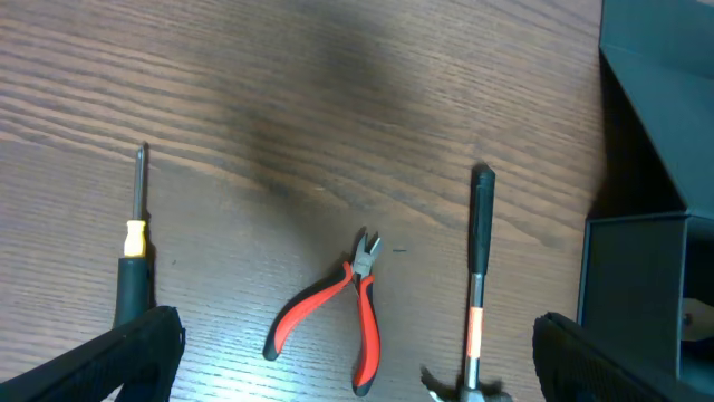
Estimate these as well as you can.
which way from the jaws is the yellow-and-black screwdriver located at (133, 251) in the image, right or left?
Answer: left
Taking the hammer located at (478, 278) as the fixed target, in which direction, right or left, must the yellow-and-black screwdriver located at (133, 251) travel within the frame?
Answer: right
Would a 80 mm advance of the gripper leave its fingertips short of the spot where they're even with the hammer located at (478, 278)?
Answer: yes
